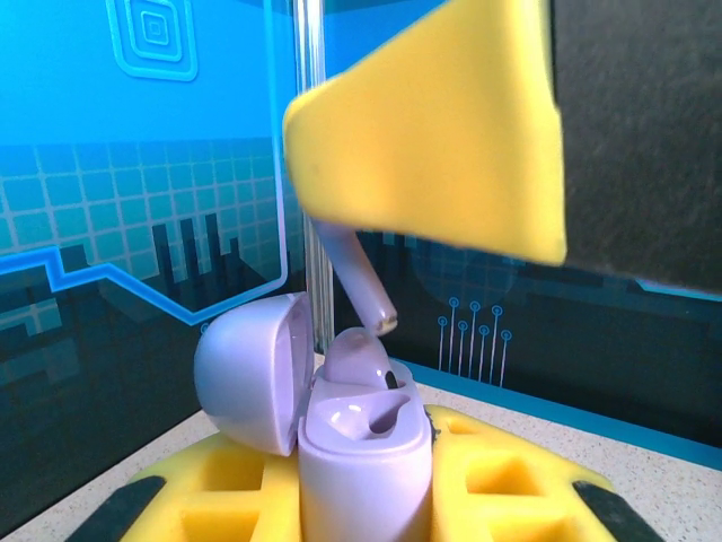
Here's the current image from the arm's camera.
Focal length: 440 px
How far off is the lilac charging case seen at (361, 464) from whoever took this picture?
approx. 5.6 cm

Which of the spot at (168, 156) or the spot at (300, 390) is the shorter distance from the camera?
the spot at (300, 390)

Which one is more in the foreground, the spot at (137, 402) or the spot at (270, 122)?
the spot at (137, 402)

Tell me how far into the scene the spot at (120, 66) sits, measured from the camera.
approx. 50.6 cm

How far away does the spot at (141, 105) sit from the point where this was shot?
approx. 53.6 cm

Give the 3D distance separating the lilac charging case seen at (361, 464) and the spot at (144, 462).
approx. 63.0 cm

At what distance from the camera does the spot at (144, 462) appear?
approx. 57.1 cm

